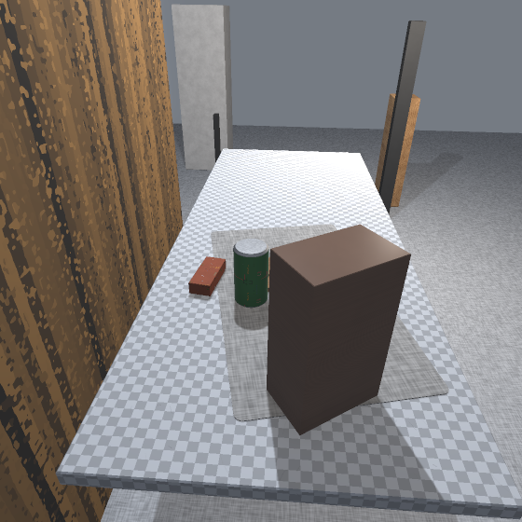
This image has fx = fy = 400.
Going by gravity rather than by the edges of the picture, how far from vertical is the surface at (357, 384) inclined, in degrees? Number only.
0

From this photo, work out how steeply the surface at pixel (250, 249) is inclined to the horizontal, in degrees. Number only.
1

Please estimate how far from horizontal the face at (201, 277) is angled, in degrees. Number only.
0

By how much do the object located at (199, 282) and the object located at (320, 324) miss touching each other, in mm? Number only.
259

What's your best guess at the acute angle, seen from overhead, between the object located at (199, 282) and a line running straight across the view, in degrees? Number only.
77

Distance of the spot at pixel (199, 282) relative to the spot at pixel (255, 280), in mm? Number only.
129

